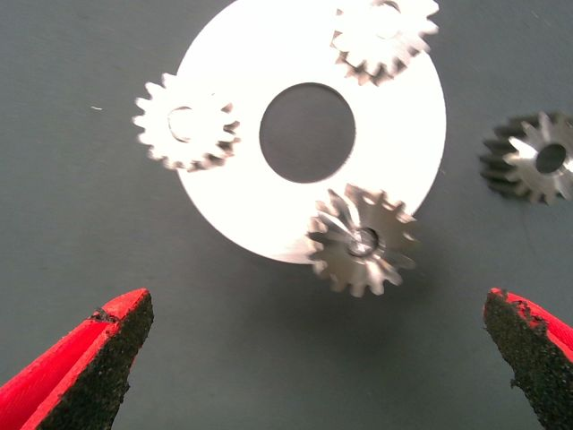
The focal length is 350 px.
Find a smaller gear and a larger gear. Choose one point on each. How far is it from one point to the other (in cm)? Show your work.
Smaller gear: pixel (361, 233), depth ≈ 15.7 cm
Larger gear: pixel (379, 33), depth ≈ 14.8 cm
Offset in the image plane ≈ 8.7 cm
Depth offset = 15.7 - 14.8 = 0.9 cm
Distance = sqrt(offset in the image plane^2 + depth offset^2) = sqrt(8.7^2 + 0.9^2) = 8.7 cm
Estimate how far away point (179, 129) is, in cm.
14.8
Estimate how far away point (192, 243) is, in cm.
19.1
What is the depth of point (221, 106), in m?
0.146
